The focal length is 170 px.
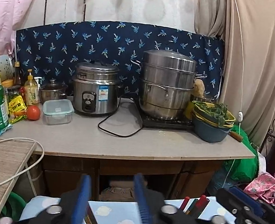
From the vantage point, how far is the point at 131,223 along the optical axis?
36.5 cm

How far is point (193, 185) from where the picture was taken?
0.912 m

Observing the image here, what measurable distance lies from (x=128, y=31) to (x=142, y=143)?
701mm

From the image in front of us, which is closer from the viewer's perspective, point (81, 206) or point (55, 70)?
point (81, 206)

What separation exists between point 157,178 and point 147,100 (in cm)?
56.4

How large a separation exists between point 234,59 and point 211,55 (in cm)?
17.2

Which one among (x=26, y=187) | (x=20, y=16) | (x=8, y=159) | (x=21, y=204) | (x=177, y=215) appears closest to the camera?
(x=177, y=215)

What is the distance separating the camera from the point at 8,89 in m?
0.711

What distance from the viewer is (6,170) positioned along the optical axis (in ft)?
1.188

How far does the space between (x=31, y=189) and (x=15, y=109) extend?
0.443m

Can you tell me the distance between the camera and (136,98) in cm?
110.6

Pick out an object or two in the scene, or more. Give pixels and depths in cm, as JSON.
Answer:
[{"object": "grey counter", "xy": [138, 142], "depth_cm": 68.9}, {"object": "rice cooker", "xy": [96, 90], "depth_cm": 79.1}, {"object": "lidded box", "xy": [58, 112], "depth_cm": 71.3}, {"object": "steel steamer", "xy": [168, 85], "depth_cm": 75.8}, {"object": "light blue dotted cloth", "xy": [125, 219], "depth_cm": 37.6}]

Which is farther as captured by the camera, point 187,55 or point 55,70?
point 187,55

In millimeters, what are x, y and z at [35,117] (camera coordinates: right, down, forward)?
(-502, 15, 723)

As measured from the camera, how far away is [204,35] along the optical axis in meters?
1.053

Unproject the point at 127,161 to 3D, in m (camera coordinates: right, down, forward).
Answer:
(-0.042, 0.219, 0.718)

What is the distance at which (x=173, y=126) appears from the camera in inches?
32.86

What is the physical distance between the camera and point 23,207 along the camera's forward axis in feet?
1.575
